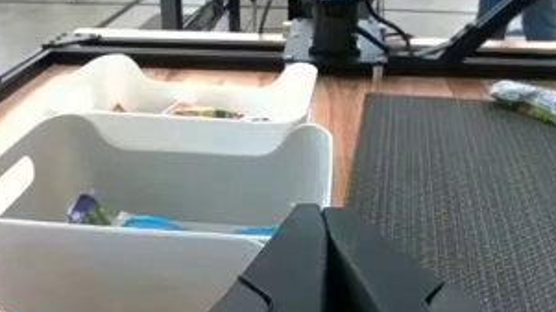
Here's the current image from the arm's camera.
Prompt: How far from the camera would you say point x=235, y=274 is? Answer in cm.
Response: 28.0 cm

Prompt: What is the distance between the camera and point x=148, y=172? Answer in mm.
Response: 425 mm

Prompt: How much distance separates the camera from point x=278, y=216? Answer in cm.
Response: 42.8 cm

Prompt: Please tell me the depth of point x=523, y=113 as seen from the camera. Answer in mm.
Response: 620 mm

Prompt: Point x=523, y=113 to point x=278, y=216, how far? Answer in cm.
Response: 33.1 cm

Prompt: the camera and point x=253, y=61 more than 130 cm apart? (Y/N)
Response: N

